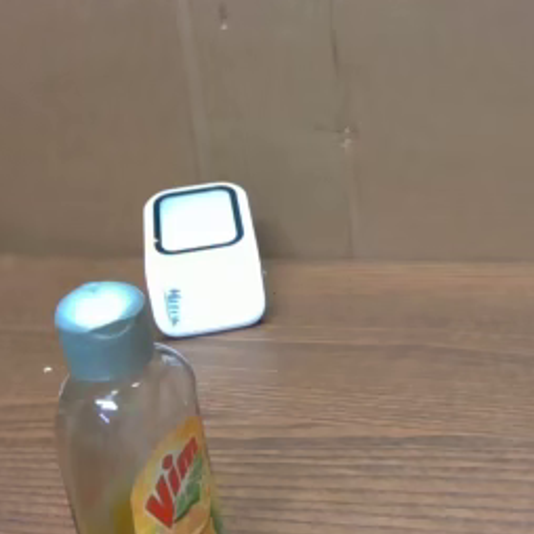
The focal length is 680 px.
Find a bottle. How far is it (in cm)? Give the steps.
Position in the image: (135, 469)
Edges: (65, 491), (209, 460)
Apparent span = √((209 − 65)² + (491 − 460)²) = 147 px
Real span ≈ 5.3 cm
Distance = focal length × real span ÷ apparent span = 680 × 5.3 ÷ 147 = 24.5 cm
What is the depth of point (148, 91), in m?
0.650
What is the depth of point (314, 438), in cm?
41.5
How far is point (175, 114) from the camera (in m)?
0.653
